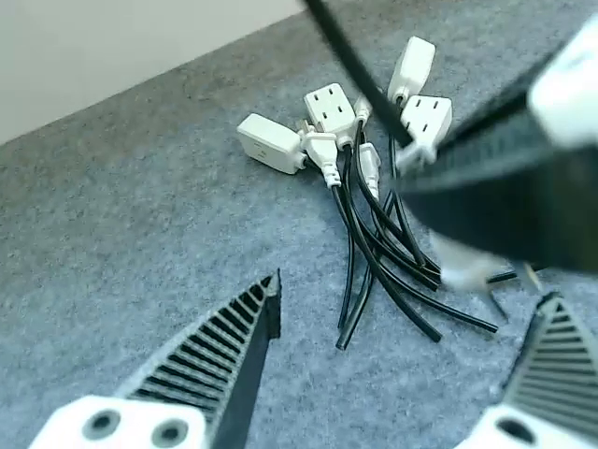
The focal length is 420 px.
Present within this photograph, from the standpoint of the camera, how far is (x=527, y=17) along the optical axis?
0.34 meters

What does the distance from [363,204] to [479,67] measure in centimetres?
15.1

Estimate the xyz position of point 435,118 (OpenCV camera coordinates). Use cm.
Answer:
(9.1, -7.0, 27.9)

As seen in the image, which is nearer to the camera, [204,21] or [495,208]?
[495,208]

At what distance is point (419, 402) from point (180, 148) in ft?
0.89

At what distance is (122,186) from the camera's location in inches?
13.84

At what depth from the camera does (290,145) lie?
29.1cm

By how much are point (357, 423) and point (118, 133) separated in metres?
0.33

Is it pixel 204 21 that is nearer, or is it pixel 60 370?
pixel 60 370

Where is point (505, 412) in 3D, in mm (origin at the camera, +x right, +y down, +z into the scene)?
(36, 32, 73)

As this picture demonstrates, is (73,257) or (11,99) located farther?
(11,99)

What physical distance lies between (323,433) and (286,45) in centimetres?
34.5

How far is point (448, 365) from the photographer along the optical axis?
0.21m

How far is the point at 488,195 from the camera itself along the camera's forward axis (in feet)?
0.28

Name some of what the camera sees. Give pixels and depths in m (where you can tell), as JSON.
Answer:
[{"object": "socket", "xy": [271, 143], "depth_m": 0.295}, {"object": "black cords", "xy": [375, 253]}]

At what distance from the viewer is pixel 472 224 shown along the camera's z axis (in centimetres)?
9.3

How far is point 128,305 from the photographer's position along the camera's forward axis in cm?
27.9

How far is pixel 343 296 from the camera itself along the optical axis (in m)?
0.24
